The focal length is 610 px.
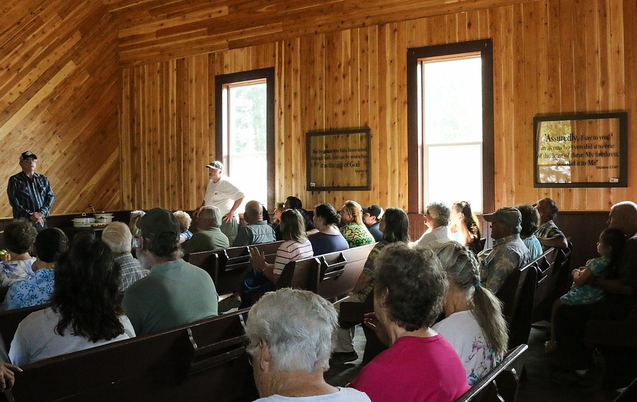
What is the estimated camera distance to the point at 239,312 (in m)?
2.76

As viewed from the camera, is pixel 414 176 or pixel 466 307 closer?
pixel 466 307

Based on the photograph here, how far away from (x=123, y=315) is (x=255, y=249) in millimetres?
2276

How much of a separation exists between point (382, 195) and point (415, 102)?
1.28 m

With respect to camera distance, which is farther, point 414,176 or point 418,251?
point 414,176

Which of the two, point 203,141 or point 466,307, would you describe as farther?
point 203,141

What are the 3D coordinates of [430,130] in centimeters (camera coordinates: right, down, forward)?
(146, -92, 793)

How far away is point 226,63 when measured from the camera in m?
9.50

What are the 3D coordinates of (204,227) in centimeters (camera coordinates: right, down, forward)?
(-103, 24, 562)

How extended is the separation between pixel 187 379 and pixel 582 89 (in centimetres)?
588

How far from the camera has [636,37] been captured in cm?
650

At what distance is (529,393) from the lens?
12.4 ft

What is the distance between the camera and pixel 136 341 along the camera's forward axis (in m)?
2.22

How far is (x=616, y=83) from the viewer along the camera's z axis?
6.62 m

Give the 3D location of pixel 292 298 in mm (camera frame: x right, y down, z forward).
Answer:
(-64, 242, 1525)

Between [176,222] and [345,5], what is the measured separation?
6020 millimetres

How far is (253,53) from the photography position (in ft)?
30.2

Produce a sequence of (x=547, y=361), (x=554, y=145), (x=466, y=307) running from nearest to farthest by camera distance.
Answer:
(x=466, y=307), (x=547, y=361), (x=554, y=145)

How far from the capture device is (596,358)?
466 centimetres

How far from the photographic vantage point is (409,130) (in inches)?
312

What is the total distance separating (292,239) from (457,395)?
3077 millimetres

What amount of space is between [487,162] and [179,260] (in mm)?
5327

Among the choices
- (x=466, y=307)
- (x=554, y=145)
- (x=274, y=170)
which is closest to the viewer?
(x=466, y=307)
